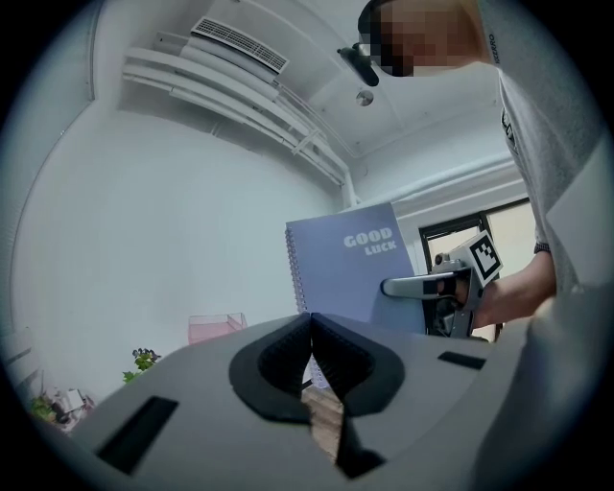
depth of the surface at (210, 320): 0.77 meters
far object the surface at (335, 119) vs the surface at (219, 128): The surface at (335, 119)
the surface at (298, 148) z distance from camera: 1.36 meters
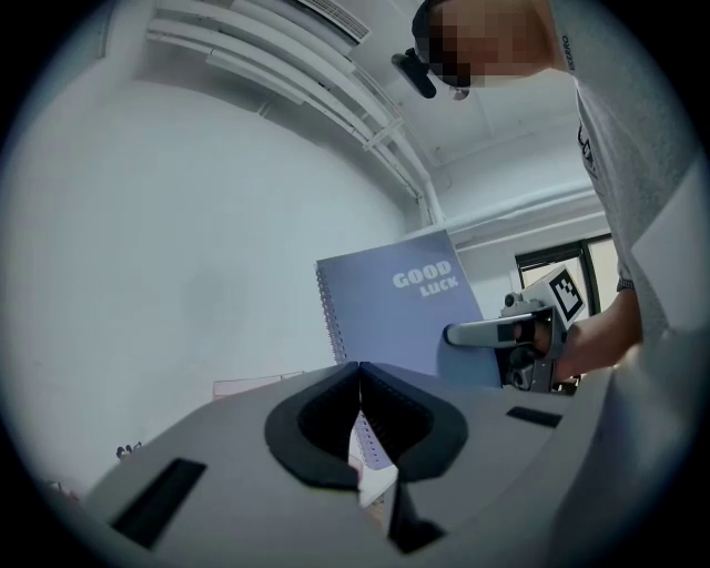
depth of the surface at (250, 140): 0.70 meters
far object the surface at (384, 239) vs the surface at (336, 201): The surface at (384, 239)
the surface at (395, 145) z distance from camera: 1.25 meters
